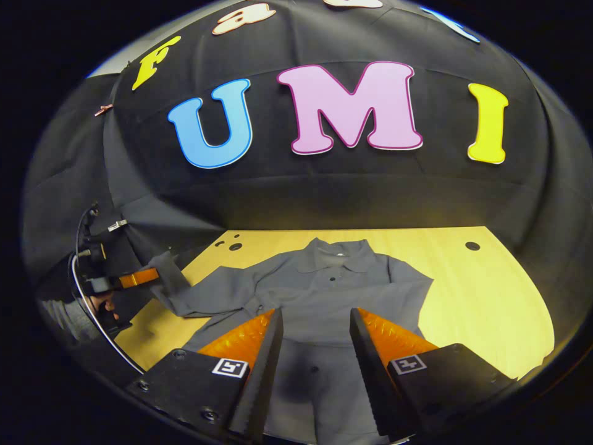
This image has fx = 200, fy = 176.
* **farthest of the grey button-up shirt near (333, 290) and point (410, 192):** point (410, 192)
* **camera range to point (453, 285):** 34.9 cm
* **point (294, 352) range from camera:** 28.9 cm
